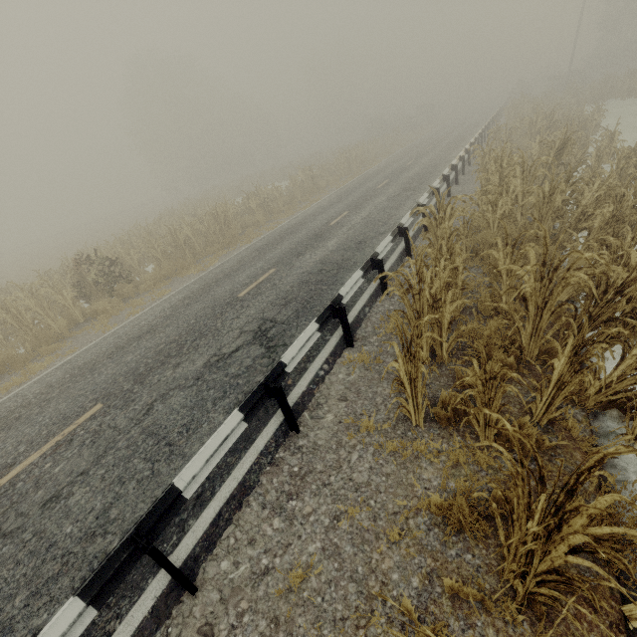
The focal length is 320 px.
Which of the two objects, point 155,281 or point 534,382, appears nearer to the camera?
point 534,382

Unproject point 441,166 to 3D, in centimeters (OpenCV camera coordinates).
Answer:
(691, -853, 1791)

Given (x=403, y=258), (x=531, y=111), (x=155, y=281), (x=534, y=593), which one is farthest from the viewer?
(x=531, y=111)

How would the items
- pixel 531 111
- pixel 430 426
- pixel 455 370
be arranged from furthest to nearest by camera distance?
pixel 531 111 > pixel 455 370 > pixel 430 426

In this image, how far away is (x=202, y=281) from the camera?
36.7 feet

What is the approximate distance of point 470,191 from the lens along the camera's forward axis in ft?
42.5

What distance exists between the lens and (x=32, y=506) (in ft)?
14.2

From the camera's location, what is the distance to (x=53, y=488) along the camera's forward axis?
4.51 meters

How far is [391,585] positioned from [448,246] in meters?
4.71

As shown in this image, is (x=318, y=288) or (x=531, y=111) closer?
(x=318, y=288)

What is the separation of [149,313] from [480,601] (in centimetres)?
1007

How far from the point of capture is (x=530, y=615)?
248cm

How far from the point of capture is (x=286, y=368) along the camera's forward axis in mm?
4754

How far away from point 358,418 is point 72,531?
3.80m

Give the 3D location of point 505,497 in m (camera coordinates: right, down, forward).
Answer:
(1.34, 1.29, 2.29)

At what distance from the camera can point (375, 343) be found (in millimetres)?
5910

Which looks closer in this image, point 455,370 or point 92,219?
point 455,370
